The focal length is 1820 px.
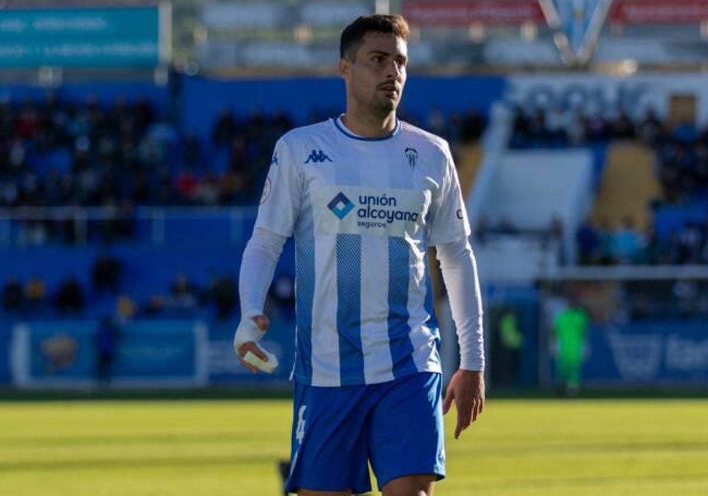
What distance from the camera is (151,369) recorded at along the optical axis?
35.4 m

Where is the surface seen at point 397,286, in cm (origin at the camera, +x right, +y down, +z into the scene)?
(17, 15, 704)

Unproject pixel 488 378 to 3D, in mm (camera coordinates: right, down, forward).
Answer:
(2535, 2457, 34219)

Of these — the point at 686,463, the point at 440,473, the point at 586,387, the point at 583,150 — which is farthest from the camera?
the point at 583,150

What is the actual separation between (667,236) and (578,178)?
599cm

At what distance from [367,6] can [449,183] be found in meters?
45.8

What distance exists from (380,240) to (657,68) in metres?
46.3

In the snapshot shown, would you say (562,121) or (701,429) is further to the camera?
(562,121)

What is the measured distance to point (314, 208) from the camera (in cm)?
705

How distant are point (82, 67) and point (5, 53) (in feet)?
7.30

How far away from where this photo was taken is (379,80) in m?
7.00

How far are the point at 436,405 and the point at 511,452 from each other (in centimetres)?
1101

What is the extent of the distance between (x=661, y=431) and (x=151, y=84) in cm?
3153

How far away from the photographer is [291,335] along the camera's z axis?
1375 inches

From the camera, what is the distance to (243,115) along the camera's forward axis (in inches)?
1925

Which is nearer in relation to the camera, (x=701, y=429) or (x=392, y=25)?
(x=392, y=25)

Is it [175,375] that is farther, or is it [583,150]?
[583,150]

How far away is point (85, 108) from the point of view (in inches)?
1874

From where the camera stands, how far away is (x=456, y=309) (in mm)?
7305

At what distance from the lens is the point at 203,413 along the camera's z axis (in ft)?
84.5

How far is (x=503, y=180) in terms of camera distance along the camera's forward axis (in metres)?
44.8

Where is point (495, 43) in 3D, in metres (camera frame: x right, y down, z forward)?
(3.91, -5.63, 50.12)

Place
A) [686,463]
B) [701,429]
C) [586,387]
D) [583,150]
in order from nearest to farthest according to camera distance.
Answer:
[686,463] < [701,429] < [586,387] < [583,150]
